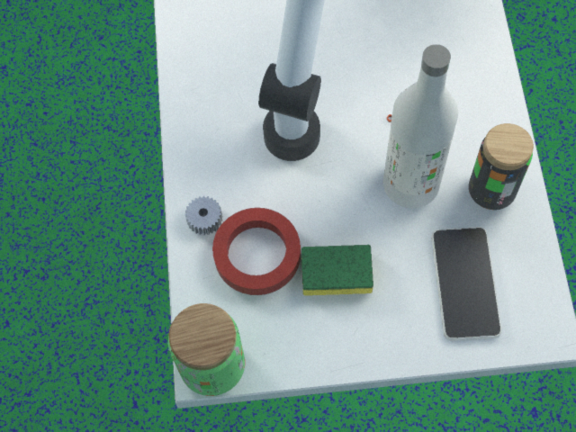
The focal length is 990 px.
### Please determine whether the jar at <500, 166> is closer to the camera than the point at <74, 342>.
yes

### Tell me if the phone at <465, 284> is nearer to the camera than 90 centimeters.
no

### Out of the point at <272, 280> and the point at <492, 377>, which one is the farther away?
the point at <492, 377>

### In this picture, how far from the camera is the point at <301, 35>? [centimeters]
117 centimeters

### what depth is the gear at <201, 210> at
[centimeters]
129 centimeters

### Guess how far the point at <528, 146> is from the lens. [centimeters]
119 centimeters

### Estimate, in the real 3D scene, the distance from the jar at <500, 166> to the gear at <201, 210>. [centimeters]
39 centimeters

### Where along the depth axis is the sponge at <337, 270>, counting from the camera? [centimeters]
124 centimeters

